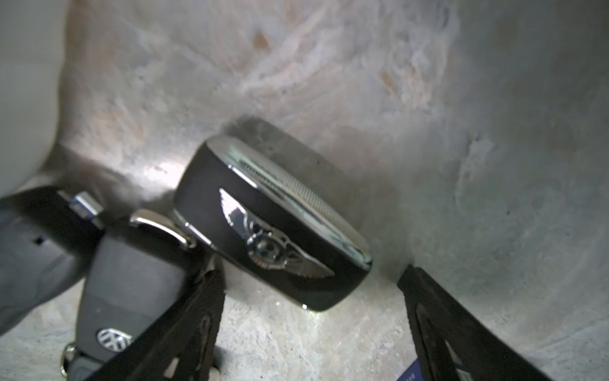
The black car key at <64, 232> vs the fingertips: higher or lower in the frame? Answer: higher
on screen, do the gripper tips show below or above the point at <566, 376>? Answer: above
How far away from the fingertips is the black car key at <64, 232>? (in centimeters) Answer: 9 centimeters
